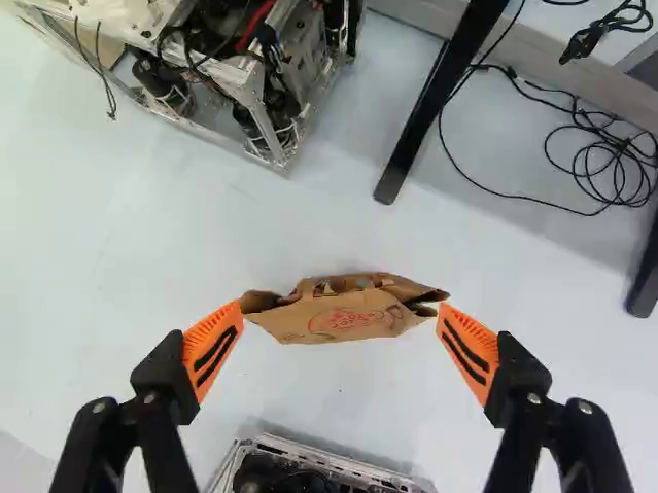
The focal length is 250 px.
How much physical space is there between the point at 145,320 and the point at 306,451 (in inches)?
22.60

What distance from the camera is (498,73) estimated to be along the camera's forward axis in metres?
0.792

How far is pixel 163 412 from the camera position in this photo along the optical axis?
9.9 cm

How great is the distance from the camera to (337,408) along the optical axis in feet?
2.299

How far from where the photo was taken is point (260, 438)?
644 mm

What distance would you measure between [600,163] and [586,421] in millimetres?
1068

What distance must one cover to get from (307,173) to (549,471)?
110.9cm

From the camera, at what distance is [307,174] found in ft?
2.440

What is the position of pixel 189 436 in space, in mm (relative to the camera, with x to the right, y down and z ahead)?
(-397, 545, 687)

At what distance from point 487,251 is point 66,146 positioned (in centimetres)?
131.5

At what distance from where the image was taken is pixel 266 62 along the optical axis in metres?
0.395

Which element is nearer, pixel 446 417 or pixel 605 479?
pixel 605 479

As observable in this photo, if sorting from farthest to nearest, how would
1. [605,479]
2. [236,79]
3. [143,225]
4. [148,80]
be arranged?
[143,225] → [148,80] → [236,79] → [605,479]

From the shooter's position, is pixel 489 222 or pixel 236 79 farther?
pixel 489 222

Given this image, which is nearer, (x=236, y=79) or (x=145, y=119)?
(x=236, y=79)

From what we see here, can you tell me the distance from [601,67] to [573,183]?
0.331m

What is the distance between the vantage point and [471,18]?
38.9cm

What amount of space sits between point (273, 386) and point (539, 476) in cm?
79.9

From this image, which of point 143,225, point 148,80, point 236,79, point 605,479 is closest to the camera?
point 605,479

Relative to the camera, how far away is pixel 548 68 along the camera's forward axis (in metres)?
0.732

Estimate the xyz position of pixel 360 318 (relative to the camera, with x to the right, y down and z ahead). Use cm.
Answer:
(7.3, 16.4, 55.0)

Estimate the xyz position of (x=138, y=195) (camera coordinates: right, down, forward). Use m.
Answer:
(-0.556, -0.150, 0.745)

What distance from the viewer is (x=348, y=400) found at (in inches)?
27.58
